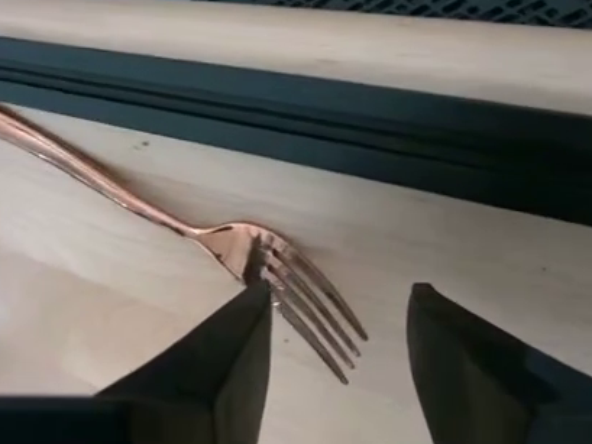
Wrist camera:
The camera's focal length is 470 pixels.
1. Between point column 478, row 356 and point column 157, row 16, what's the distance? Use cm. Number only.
12.6
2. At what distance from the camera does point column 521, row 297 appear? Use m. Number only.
0.113
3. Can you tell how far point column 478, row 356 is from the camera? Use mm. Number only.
72
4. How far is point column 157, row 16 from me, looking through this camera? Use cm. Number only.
13.9
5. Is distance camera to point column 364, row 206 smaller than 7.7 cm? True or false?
false
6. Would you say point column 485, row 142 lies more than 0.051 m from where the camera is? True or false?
true
